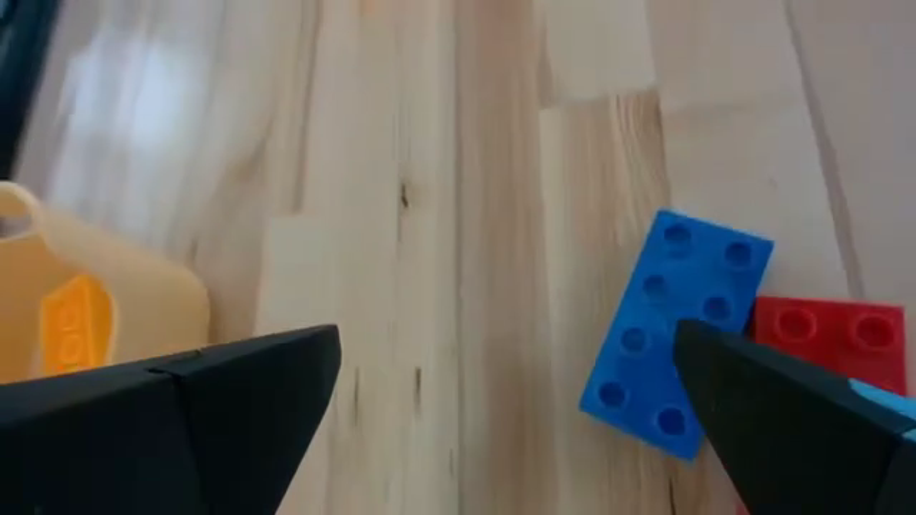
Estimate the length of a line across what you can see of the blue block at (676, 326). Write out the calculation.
True span: about 6.3 cm
Edges: (635, 436), (714, 225)
Span in pixels = sqrt((714 - 635)^2 + (436 - 225)^2) = 225 px
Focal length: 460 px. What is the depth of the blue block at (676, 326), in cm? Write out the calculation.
Depth = focal length * true span / span in pixels = 460 * 6.3 / 225 = 12.9 cm
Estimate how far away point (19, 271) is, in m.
0.205
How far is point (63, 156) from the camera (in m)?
0.291
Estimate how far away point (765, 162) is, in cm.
14.6
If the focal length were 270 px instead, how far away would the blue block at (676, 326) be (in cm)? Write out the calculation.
Depth = focal length * true span / span in pixels = 270 * 6.3 / 225 = 7.6 cm
